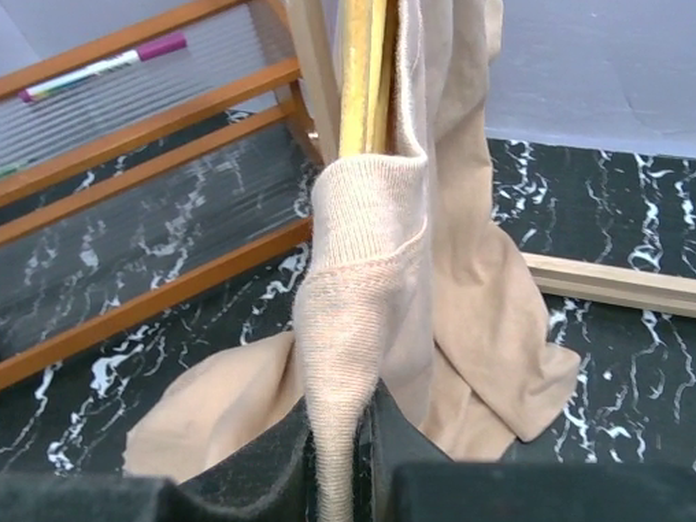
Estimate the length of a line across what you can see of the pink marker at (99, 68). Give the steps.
Physical size ≈ 14.1 cm
Endpoints: (21, 97), (183, 38)
Size in the image = √((183 − 21)² + (97 − 38)²) = 172 px
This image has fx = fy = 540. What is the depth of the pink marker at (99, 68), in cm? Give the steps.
Distance = focal length × physical size ÷ size in the image = 540 × 14.1 ÷ 172 = 44.3 cm
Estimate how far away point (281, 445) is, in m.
0.10
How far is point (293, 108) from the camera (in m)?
0.55
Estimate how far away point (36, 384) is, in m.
0.49
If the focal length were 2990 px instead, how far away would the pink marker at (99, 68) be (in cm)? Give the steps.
Distance = focal length × physical size ÷ size in the image = 2990 × 14.1 ÷ 172 = 245.1 cm
